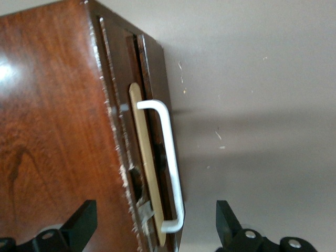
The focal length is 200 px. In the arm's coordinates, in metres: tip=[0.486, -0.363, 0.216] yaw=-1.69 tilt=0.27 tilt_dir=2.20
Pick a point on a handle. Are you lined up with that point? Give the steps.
Handle: at (170, 163)
Spot straight below the gripper: (172, 167)
Error right in the image ≈ -0.001 m
Error up in the image ≈ 0.004 m
Image right, in the arm's axes = (cos(yaw), sin(yaw)) = (cos(-1.69), sin(-1.69)) = (-0.119, -0.993)
Image up, in the arm's axes = (-sin(yaw), cos(yaw)) = (0.993, -0.119)
Move = error right · image right + error up · image up = -0.001 · (-0.119, -0.993) + 0.004 · (0.993, -0.119) = (0.004, 0.001) m
Target = tip + move = (0.486, -0.363) + (0.004, 0.001) = (0.490, -0.362) m
Distance to move = √(0.004² + 0.001²) = 0.004 m
Lined up (within 0.02 m)? 0.004 < 0.02, so yes
